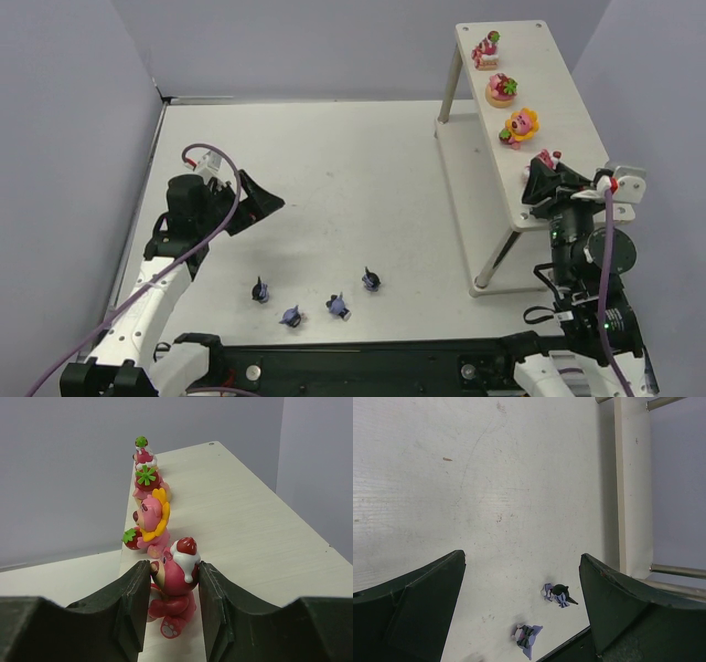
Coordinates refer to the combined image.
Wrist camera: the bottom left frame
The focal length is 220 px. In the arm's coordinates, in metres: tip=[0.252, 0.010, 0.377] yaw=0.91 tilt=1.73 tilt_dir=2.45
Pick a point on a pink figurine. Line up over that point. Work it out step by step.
Pink figurine: pixel (175, 576)
Spot straight below the gripper: (170, 556)
Gap right in the picture ~ 0.005 m
Gap up in the picture ~ -0.025 m
Picture right, in the arm's axes = (cos(yaw), sin(yaw)) = (cos(0.91), sin(0.91)) = (0.614, 0.790)
Picture up, in the arm's axes = (-sin(yaw), cos(yaw)) = (-0.790, 0.614)
Move = gap right * picture right + gap up * picture up = 0.005 * (0.614, 0.790) + (-0.025) * (-0.790, 0.614) = (0.023, -0.011) m
Target = tip + move = (0.252, 0.010) + (0.023, -0.011) = (0.275, -0.001) m
Length of the move = sqrt(0.023**2 + (-0.011)**2) = 0.025 m
Already lined up (within 0.02 m)? 0.025 >= 0.02, so no
